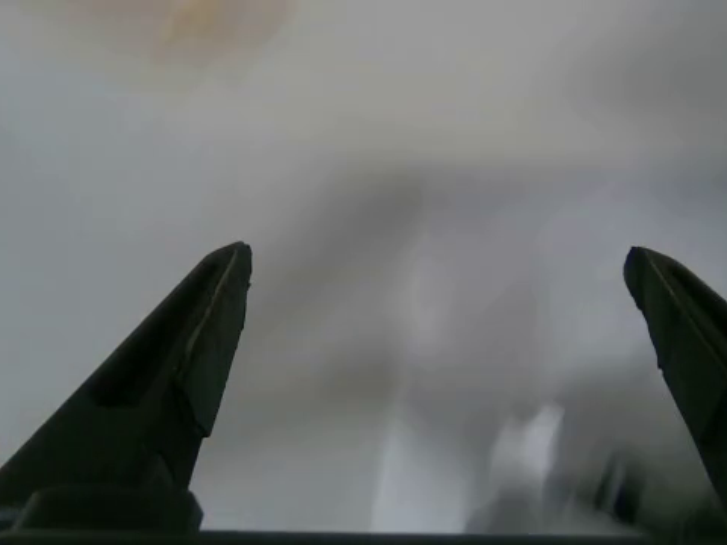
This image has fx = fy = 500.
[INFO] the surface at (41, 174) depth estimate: 26.0 in
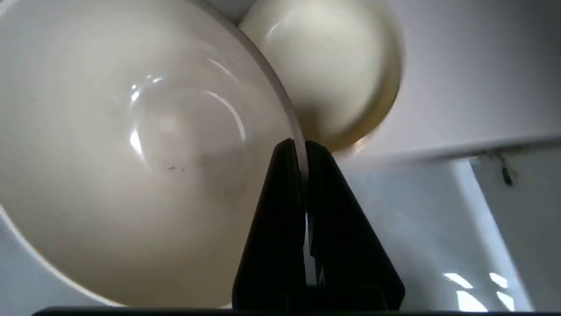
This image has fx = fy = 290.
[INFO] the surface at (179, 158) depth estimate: 7.1 in
